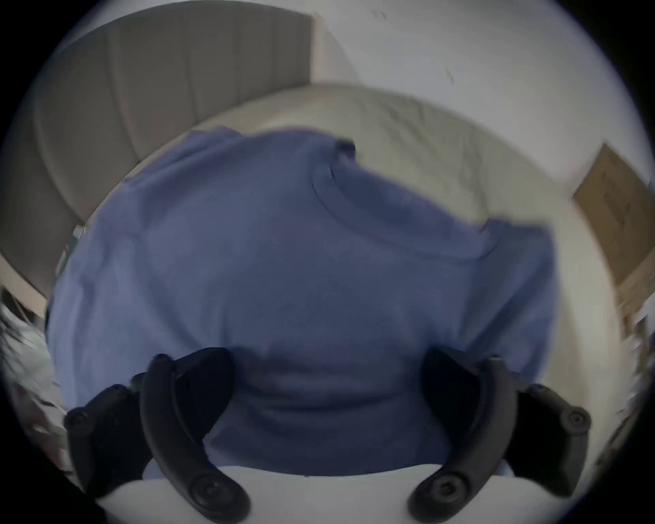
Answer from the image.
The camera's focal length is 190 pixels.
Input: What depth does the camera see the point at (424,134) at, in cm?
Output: 24
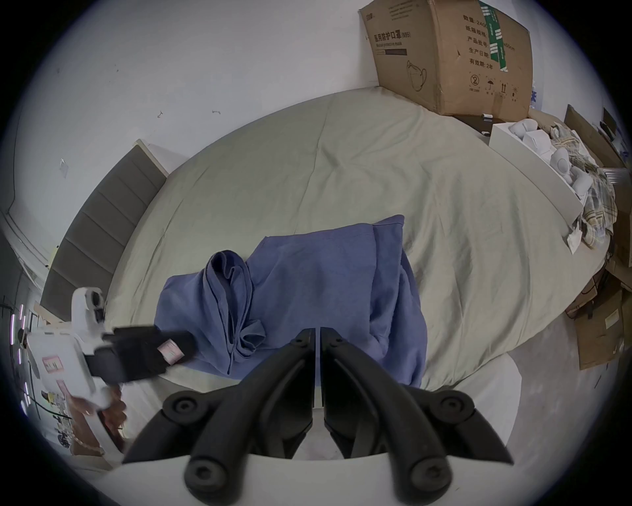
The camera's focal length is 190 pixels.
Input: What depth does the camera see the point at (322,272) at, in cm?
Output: 22
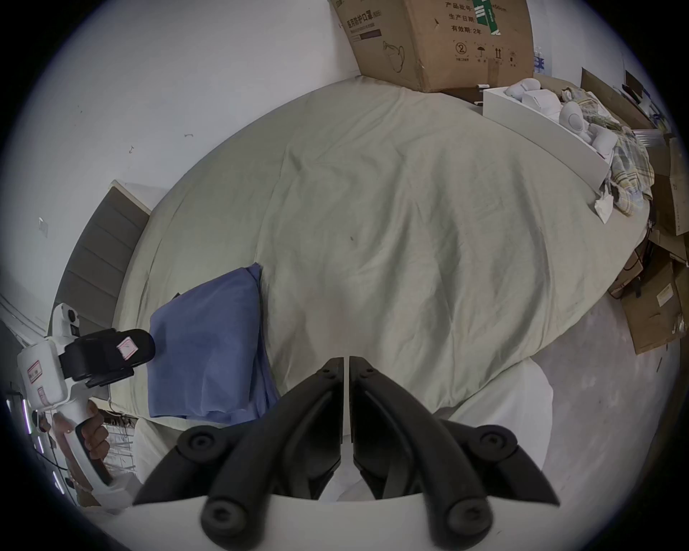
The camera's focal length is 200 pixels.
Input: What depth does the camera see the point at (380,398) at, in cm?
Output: 7
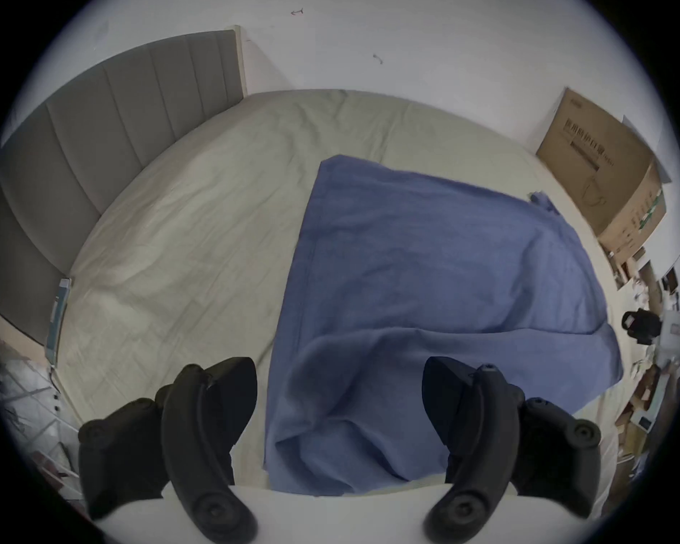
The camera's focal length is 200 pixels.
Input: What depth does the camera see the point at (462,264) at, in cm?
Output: 20
